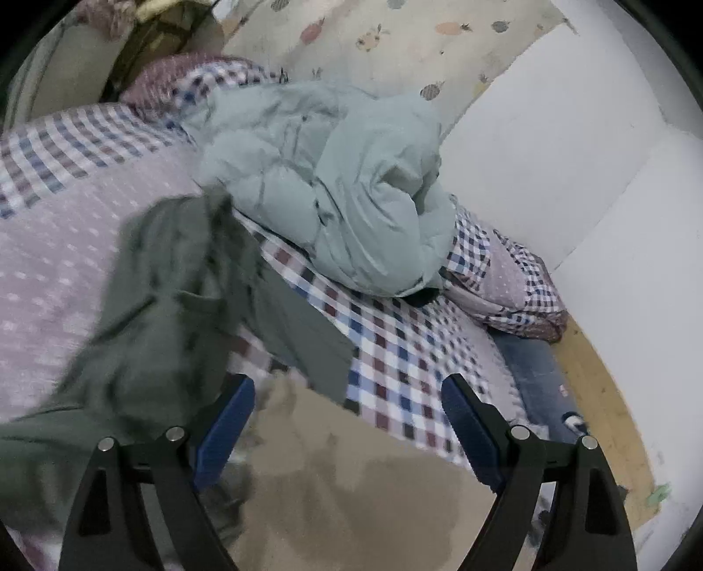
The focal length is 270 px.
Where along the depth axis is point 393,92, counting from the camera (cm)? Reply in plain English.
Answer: Looking through the camera, point 393,92 is about 84.5 centimetres away.
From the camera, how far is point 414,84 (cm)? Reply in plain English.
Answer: Point 414,84 lies at roughly 81.2 centimetres from the camera.
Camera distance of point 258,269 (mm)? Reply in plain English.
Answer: Seen from the camera, point 258,269 lies at a depth of 344 millimetres.
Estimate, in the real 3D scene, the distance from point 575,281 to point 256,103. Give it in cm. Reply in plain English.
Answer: From point 575,281 to point 256,103 it is 167.6 centimetres.
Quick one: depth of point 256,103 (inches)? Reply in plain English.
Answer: From the lens, point 256,103 is about 17.2 inches away.
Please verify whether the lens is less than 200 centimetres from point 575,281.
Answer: yes
